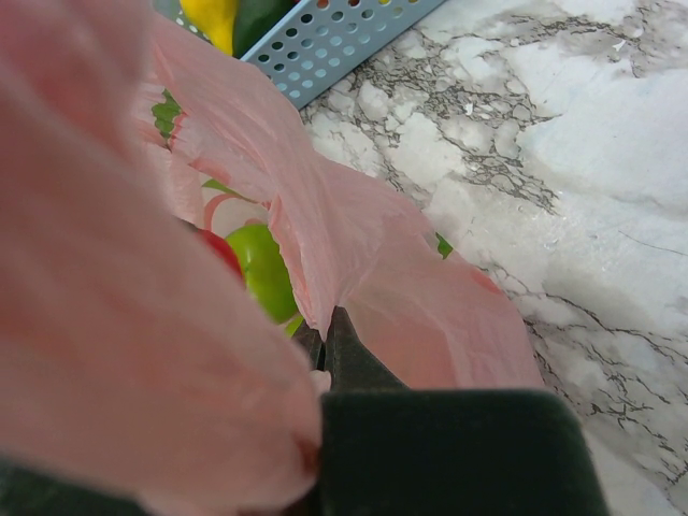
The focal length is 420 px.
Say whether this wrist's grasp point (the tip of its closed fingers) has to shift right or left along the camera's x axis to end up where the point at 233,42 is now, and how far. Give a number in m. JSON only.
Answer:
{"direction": "left", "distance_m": 0.094}

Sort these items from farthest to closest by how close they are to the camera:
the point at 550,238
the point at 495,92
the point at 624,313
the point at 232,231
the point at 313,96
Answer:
the point at 313,96 → the point at 232,231 → the point at 495,92 → the point at 550,238 → the point at 624,313

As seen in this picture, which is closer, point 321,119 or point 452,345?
point 452,345

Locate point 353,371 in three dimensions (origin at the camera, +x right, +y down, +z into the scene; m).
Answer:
(0.001, 0.023, 0.088)

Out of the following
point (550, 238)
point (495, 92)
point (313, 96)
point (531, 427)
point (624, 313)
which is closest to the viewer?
point (531, 427)

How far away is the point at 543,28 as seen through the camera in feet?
0.84

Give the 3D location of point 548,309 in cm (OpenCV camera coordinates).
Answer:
(11.3, 2.7, 23.5)

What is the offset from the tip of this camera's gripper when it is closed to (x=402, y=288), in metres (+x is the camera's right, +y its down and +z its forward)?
(0.034, -0.005, 0.066)

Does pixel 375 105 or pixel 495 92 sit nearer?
pixel 495 92

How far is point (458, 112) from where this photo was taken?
28.4cm

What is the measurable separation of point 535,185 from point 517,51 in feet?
0.29

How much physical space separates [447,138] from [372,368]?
0.23 meters

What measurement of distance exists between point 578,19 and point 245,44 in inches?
10.13

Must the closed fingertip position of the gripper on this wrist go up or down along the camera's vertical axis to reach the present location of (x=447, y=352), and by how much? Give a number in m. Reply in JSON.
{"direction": "down", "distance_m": 0.027}

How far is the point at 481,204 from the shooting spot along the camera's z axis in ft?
0.87

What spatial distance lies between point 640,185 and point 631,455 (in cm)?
13.5

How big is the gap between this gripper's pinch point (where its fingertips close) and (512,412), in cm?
11.8

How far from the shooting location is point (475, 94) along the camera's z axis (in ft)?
0.91

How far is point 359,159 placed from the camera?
33.3cm

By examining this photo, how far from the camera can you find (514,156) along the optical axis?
0.842 feet

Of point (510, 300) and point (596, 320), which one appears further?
point (510, 300)

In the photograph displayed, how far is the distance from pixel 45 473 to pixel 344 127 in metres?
0.34

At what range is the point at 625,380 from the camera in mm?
209

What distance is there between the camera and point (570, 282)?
0.23m

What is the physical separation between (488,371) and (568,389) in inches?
1.75

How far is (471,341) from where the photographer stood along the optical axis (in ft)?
0.74

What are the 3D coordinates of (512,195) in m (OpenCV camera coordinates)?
(0.100, -0.039, 0.255)
